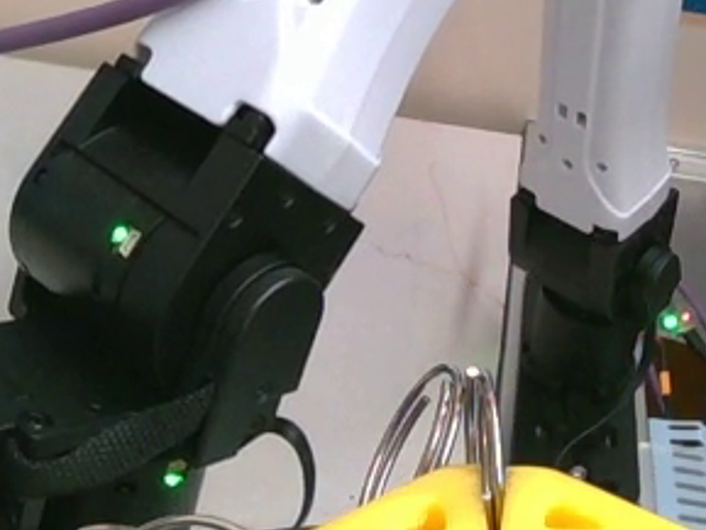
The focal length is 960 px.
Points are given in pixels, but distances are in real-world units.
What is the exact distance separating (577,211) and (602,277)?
0.126ft

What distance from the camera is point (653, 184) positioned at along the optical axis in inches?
18.20

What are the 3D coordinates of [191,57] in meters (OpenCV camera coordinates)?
(-0.043, -0.056, 0.263)

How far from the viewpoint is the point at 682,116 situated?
80.1 centimetres

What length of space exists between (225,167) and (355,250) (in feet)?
1.44

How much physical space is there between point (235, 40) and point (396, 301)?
15.57 inches

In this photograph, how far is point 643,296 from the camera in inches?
19.45

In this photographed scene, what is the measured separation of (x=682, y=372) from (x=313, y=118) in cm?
41.8

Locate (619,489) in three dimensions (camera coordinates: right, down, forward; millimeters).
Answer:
(142, 119, 510)

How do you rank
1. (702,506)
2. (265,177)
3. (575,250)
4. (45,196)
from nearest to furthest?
(265,177)
(45,196)
(575,250)
(702,506)

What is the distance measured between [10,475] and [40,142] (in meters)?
0.57

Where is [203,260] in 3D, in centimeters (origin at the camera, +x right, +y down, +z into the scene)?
(-3.5, -0.2, 24.2)

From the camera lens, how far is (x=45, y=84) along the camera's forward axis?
0.84m

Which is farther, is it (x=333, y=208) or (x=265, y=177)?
(x=333, y=208)

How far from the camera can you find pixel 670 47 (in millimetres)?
415

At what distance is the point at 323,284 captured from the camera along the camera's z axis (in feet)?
0.91

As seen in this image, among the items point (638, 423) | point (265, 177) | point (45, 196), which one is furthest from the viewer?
point (638, 423)

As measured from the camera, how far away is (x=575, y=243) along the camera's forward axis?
0.48 metres

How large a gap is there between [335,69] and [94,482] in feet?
0.39

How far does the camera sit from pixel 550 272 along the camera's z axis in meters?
0.50

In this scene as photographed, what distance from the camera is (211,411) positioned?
0.26 meters

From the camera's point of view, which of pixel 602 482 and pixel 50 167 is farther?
pixel 602 482

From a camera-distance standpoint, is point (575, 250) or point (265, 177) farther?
point (575, 250)
